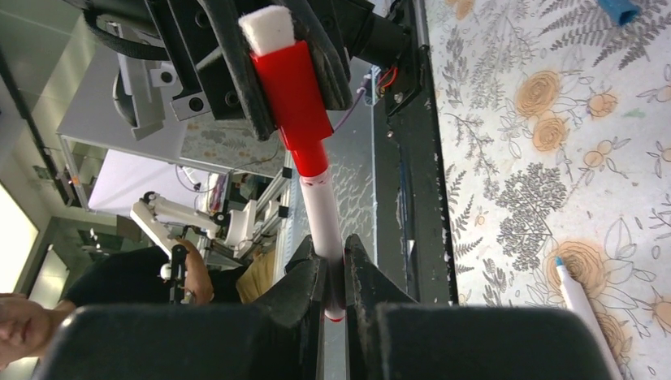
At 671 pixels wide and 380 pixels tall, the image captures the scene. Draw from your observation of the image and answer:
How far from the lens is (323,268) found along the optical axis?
0.103 meters

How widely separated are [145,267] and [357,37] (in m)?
0.887

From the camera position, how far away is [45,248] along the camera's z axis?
4.445 m

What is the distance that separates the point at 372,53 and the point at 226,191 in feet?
6.461

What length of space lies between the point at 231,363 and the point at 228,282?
3.915 ft

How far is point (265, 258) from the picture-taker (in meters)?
1.051

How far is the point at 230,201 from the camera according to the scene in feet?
7.344

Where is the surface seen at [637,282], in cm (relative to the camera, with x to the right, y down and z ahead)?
(17.6, 5.4, 20.0)

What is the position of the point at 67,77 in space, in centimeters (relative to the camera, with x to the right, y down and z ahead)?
(-272.5, -114.5, 358.3)

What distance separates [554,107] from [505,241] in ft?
0.371

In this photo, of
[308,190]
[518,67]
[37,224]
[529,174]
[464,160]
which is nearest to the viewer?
[308,190]

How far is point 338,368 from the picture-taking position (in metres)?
0.102

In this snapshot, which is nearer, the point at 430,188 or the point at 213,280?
the point at 430,188

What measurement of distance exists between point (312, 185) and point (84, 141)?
94.36 inches

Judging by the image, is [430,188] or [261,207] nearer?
[430,188]

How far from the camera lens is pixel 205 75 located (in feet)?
0.443

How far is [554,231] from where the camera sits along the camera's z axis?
25.2 cm

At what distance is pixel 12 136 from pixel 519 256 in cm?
480.0

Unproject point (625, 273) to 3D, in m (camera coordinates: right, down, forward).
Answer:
(0.174, 0.050, 0.206)

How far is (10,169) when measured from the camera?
3.891m

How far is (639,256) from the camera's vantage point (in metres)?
0.202

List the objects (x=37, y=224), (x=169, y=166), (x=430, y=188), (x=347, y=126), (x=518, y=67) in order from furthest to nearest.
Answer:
(x=37, y=224) > (x=169, y=166) > (x=347, y=126) > (x=430, y=188) > (x=518, y=67)

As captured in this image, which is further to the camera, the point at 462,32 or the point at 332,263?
the point at 462,32
